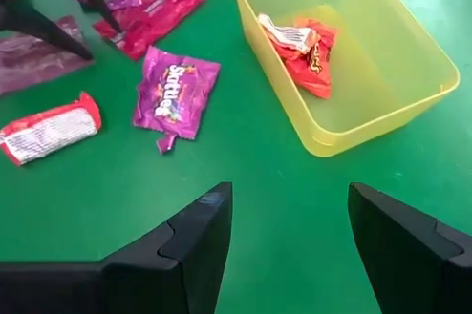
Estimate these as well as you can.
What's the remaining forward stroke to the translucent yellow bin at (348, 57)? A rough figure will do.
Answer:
About 23 cm
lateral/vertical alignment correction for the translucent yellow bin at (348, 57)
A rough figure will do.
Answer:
Right: 7 cm, then up: 3 cm
